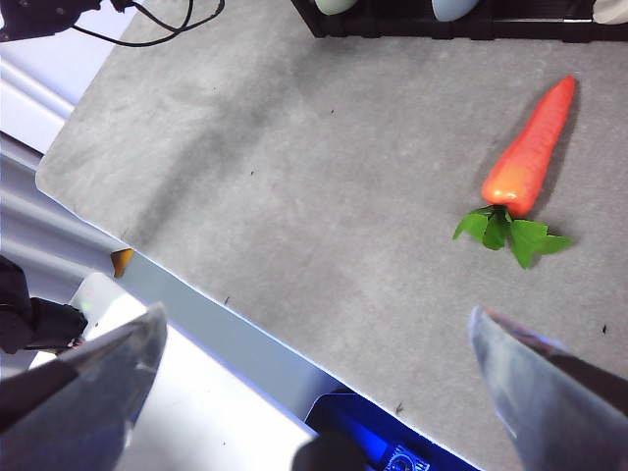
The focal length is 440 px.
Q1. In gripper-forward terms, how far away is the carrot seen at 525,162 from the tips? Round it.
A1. 24 cm.

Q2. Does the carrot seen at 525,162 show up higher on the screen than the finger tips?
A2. Yes.

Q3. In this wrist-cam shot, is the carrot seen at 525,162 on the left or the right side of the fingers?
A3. Right.

